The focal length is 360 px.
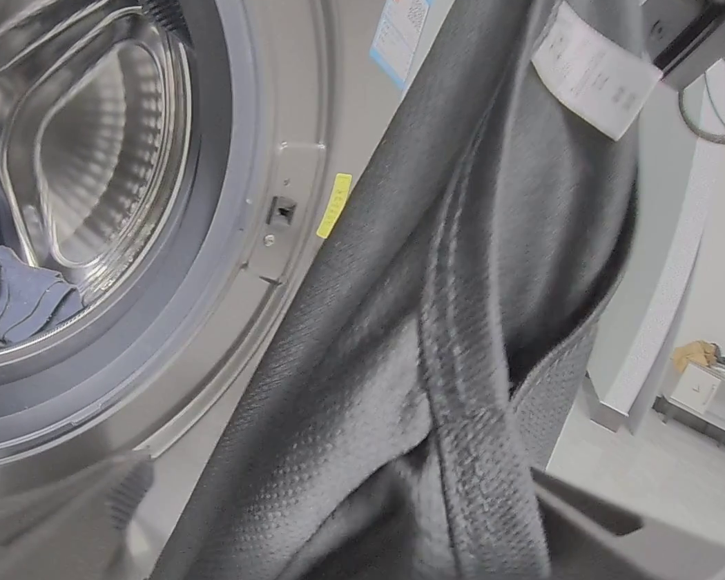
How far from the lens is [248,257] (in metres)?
0.239

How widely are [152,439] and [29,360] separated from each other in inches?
4.11

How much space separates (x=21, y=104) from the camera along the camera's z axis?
0.768 ft

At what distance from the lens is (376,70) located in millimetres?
254

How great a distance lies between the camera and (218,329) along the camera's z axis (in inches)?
9.54

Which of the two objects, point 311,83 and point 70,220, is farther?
point 70,220

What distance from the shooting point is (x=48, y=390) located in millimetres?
166

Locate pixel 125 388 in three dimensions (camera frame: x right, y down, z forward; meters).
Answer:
(-0.143, 0.063, 0.187)

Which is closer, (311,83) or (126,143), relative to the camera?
(311,83)

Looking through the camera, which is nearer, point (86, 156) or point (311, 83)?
point (311, 83)

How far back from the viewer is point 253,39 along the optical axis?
16.5cm

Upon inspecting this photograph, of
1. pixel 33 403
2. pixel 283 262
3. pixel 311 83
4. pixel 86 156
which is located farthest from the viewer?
pixel 86 156

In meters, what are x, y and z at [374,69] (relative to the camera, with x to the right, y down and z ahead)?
(0.014, -0.171, 0.253)

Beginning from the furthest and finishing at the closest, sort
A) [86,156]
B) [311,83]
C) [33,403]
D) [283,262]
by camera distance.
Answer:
[86,156] > [283,262] > [311,83] > [33,403]

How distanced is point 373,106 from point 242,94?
0.127 meters

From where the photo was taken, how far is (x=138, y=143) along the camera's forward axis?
0.395m

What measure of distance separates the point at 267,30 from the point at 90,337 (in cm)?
23.5

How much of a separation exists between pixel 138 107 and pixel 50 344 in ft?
1.119

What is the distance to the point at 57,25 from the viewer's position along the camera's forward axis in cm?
23.5

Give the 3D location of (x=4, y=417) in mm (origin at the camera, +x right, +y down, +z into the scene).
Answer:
(-199, 78, 136)

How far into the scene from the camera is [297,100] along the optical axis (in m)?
0.217

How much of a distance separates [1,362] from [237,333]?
172 mm

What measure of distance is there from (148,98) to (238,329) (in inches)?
13.97
